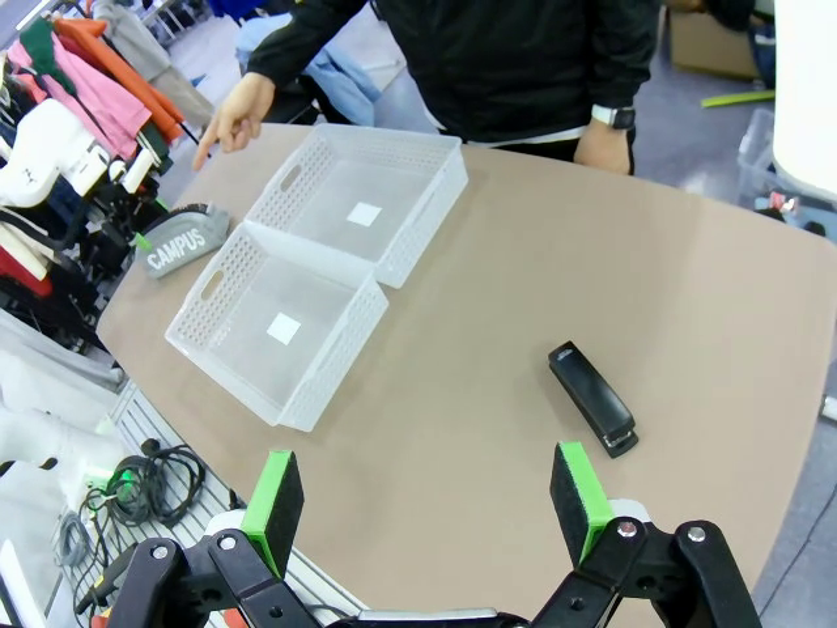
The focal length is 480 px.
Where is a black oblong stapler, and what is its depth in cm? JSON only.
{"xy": [611, 421], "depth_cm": 38.2}
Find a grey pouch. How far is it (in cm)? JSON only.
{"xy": [192, 229], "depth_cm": 78.2}
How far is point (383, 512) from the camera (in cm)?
48.3
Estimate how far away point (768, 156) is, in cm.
135.3
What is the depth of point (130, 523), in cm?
73.7
